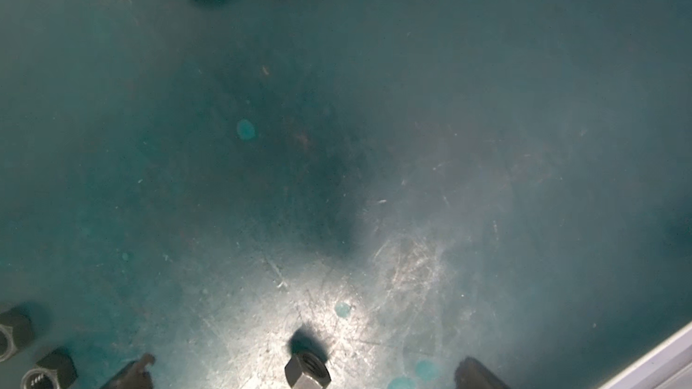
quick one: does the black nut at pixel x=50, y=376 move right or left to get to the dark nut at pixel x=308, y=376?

right

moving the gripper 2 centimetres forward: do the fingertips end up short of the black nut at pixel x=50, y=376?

yes

